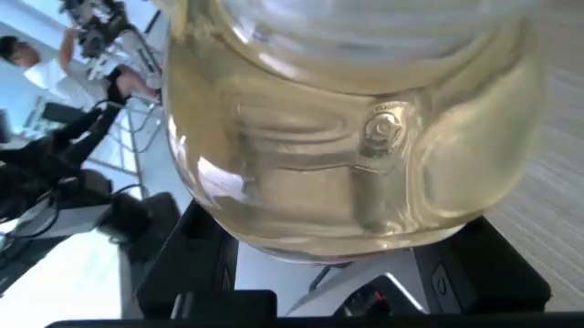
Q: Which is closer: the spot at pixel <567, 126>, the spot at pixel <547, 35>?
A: The spot at pixel <567, 126>
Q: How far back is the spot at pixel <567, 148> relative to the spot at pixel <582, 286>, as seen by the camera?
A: ~3.5 cm
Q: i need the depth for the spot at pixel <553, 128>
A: ~24.7 cm
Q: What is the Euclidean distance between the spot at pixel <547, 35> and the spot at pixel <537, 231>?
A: ~19.3 cm
